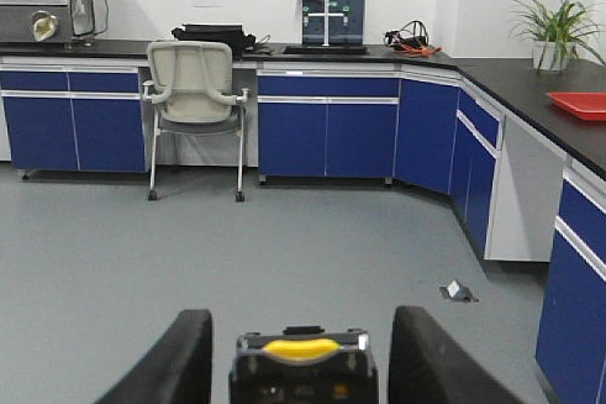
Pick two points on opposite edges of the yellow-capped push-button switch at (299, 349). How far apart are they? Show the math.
Real size ≈ 1.3 cm
Endpoints: (264, 351), (337, 348)
Size in the image = √((337 − 264)² + (351 − 348)²) = 73 px
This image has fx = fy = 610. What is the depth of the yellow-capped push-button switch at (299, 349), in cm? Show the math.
Depth = focal length × real size ÷ size in the image = 610 × 1.3 ÷ 73 = 10.9 cm
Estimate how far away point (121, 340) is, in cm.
205.5
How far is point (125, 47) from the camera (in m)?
3.609
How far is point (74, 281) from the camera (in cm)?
245.9
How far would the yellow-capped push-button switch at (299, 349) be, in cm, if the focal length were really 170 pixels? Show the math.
Depth = focal length × real size ÷ size in the image = 170 × 1.3 ÷ 73 = 3.0 cm
